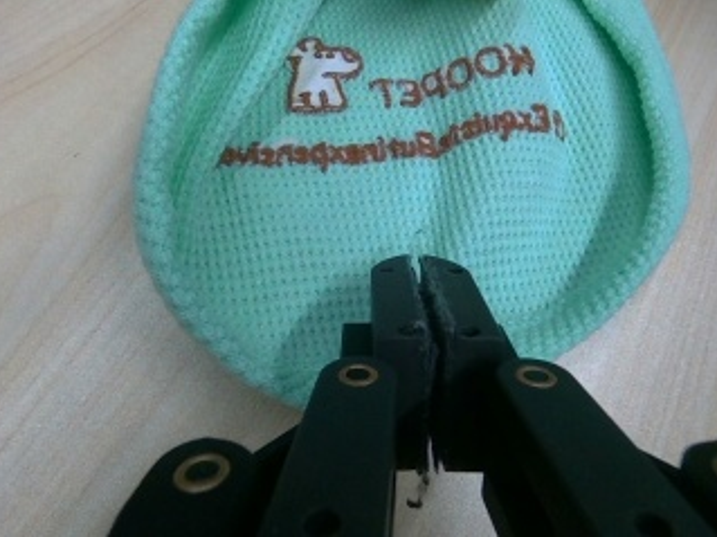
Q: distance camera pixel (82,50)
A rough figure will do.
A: That's 13 cm.
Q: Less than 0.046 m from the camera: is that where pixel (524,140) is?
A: no
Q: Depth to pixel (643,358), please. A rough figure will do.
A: Close to 12 cm.
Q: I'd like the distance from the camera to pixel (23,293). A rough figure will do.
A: Approximately 11 cm.
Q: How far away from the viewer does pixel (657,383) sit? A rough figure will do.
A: About 12 cm.
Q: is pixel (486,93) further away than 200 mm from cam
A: no
